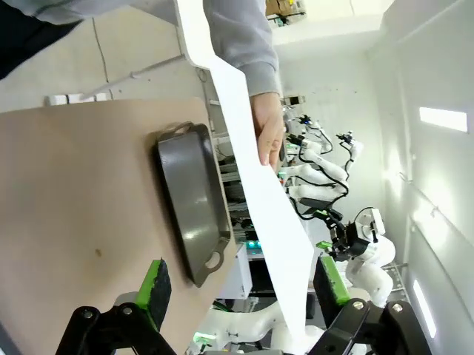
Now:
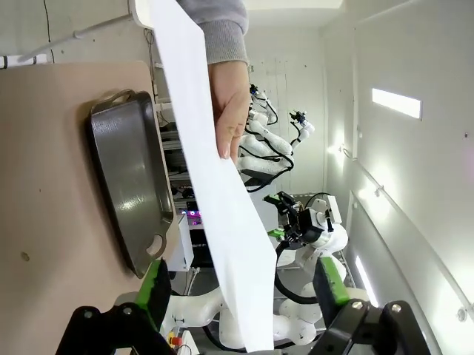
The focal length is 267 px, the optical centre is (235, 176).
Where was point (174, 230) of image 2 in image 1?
[231, 249]
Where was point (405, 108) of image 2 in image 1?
[451, 122]
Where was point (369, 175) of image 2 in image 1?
[424, 196]
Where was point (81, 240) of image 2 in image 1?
[148, 247]
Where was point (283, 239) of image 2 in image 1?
[330, 251]
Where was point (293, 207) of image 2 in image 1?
[341, 222]
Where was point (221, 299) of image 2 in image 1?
[275, 315]
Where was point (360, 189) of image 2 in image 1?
[415, 211]
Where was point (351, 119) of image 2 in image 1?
[404, 141]
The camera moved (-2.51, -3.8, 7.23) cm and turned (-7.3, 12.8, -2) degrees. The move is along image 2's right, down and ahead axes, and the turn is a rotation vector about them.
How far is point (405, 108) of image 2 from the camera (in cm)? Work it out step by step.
Same point in image 1: (451, 122)
Lens distortion: too large to triangulate
Depth by eye ≈ 221.9 cm
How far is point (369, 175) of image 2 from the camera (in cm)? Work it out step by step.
Same point in image 1: (424, 196)
Lens distortion: too large to triangulate
Depth by eye ≈ 333.7 cm
